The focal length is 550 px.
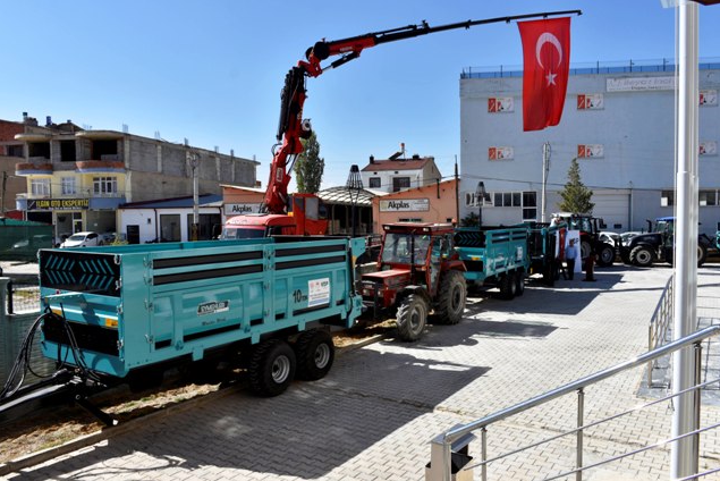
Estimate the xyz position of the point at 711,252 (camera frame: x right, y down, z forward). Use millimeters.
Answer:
(16956, 574, 26545)

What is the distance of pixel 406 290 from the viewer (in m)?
11.2

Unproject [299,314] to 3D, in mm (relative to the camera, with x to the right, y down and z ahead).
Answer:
(-866, 1070, 7933)

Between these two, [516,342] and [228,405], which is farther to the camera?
[516,342]

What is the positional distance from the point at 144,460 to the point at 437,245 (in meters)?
7.90

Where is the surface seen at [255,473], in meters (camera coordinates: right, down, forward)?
(-1.01, 2.27, 5.35)

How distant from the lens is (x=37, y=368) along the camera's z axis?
747 centimetres

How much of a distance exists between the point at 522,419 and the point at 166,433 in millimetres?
4206

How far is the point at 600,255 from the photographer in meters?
27.2

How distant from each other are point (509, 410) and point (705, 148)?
44.0 metres

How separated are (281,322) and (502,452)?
3314mm

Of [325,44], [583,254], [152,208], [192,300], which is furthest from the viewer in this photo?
[152,208]

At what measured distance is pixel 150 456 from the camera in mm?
5715

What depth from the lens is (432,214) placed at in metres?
35.0

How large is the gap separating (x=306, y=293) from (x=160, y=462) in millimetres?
3141

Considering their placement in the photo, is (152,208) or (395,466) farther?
(152,208)

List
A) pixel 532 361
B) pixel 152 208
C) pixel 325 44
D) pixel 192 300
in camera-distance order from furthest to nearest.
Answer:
1. pixel 152 208
2. pixel 325 44
3. pixel 532 361
4. pixel 192 300

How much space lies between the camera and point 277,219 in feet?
46.8

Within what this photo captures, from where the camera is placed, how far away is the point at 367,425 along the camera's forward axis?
658 centimetres

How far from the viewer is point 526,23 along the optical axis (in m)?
10.0

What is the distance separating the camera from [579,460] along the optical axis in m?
4.00

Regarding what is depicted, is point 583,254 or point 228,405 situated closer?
point 228,405

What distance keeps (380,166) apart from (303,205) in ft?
142
